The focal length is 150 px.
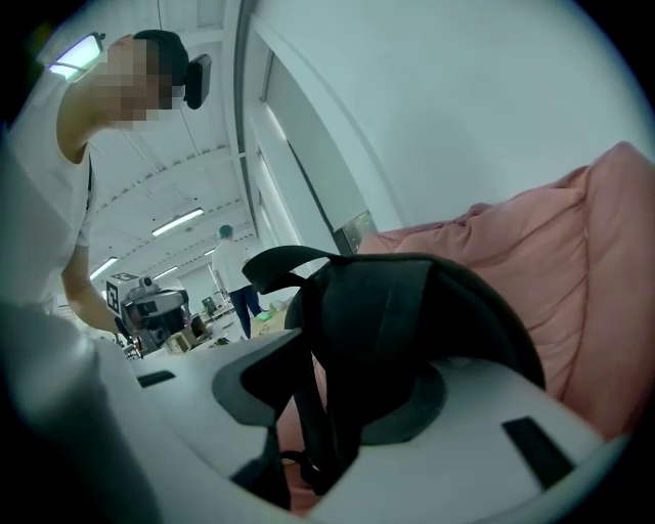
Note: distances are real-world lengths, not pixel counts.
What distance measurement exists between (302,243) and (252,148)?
1.74 meters

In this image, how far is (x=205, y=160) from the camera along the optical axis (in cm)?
169.3

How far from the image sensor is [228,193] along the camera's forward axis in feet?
9.85

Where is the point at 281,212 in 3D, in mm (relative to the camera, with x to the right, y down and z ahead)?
(-615, -597, 1994)

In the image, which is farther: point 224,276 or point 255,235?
point 255,235

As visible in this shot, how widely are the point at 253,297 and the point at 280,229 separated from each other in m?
0.96

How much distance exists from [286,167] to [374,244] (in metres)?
1.10

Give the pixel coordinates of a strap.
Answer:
(307, 409)

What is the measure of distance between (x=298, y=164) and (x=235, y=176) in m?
2.22

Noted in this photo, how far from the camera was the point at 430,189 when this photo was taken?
0.28 m

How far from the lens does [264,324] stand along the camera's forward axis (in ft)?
3.57

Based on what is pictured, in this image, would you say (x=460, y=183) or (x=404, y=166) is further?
(x=404, y=166)

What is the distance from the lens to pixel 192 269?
3.60m

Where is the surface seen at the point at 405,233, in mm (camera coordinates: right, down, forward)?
(192, -56, 355)

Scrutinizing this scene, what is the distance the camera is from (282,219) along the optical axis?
1997mm

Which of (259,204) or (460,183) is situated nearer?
(460,183)

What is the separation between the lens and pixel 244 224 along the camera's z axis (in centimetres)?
415.4

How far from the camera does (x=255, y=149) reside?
70.88 inches
